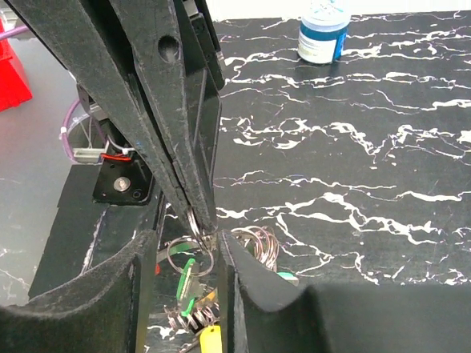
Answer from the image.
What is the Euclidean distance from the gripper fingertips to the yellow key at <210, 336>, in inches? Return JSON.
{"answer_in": 7.2}
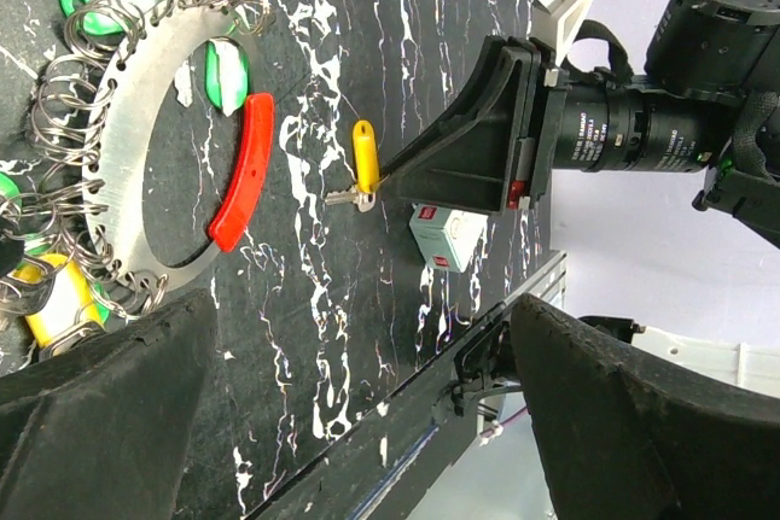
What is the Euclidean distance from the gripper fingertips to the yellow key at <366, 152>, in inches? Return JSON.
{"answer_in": 8.2}
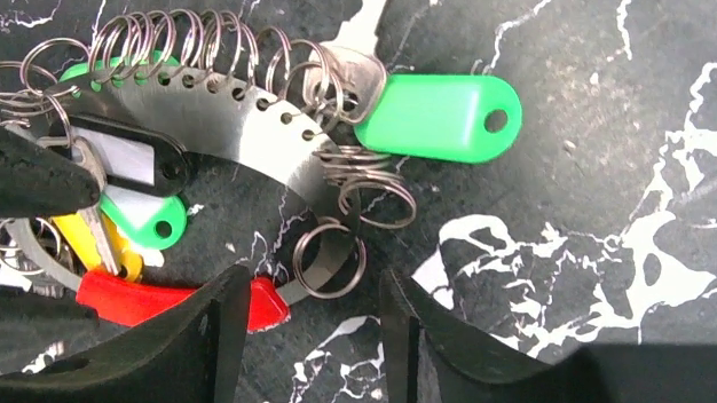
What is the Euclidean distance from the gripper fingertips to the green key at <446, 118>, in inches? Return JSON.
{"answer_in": 2.4}
